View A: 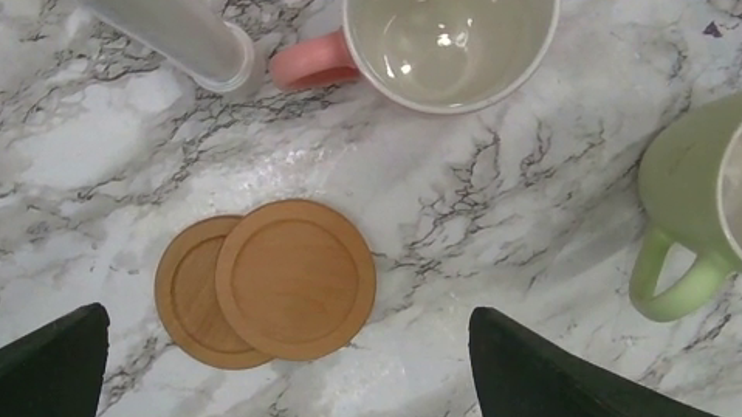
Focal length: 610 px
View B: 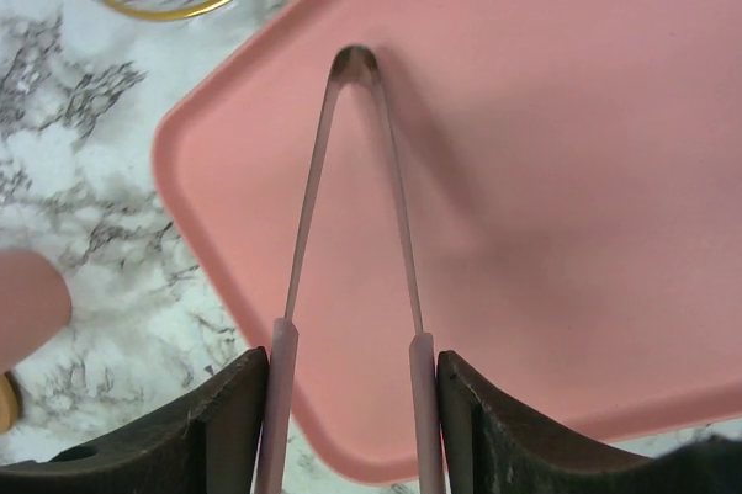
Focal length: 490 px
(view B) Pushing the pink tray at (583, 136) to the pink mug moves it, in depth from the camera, farther
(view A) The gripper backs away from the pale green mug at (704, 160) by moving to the left.
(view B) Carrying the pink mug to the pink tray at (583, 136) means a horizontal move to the right in the frame.
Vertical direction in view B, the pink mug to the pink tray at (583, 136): up.
